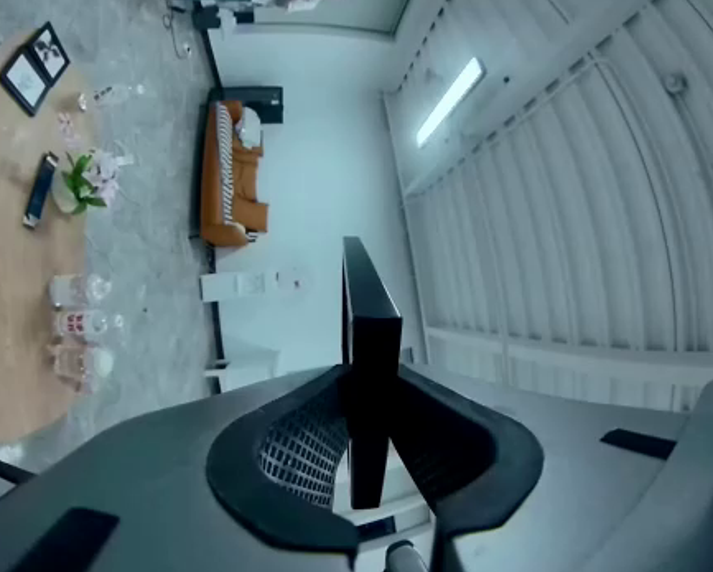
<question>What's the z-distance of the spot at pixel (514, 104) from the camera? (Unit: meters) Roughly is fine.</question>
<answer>1.4 m.</answer>
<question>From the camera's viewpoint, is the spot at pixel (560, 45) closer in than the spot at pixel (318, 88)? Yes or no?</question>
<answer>Yes.</answer>
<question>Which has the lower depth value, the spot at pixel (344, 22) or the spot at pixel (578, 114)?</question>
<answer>The spot at pixel (578, 114).</answer>
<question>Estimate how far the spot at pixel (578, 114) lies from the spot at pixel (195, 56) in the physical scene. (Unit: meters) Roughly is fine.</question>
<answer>3.9 m.</answer>
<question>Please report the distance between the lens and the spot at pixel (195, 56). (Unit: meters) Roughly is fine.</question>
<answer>1.9 m.</answer>
